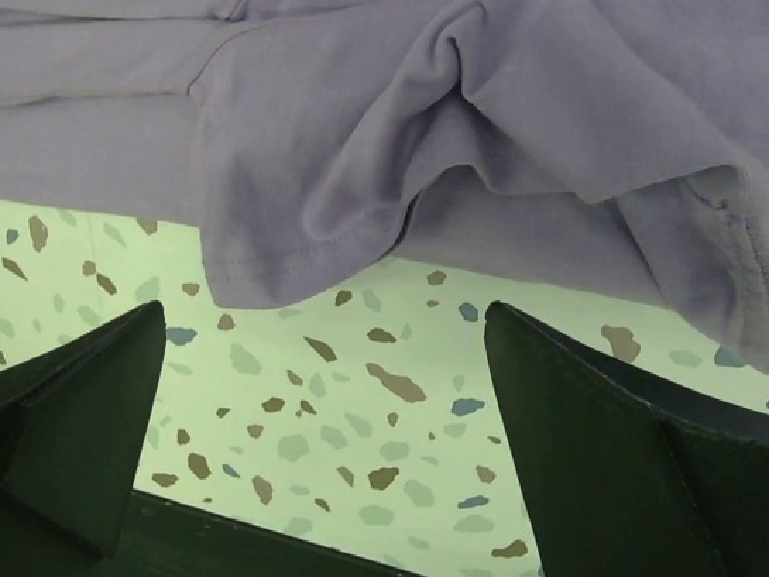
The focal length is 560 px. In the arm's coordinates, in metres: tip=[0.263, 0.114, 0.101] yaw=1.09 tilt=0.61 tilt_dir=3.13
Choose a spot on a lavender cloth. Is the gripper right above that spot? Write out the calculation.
Lavender cloth: pixel (535, 75)
Spot straight below the gripper: (370, 247)
Offset right in the image ≈ 0.049 m
Offset up in the image ≈ 0.060 m
Image right, in the arm's axes = (cos(yaw), sin(yaw)) = (cos(1.09), sin(1.09)) = (0.462, 0.887)
Image up, in the arm's axes = (-sin(yaw), cos(yaw)) = (-0.887, 0.462)
Move = offset right × image right + offset up × image up = 0.049 × (0.462, 0.887) + 0.060 × (-0.887, 0.462) = (-0.031, 0.071) m
New position = tip + move = (0.263, 0.114) + (-0.031, 0.071) = (0.232, 0.185) m
Distance to move = √((-0.031)² + 0.071²) = 0.077 m
Lined up (within 0.02 m)? 0.077 ≥ 0.02, so no
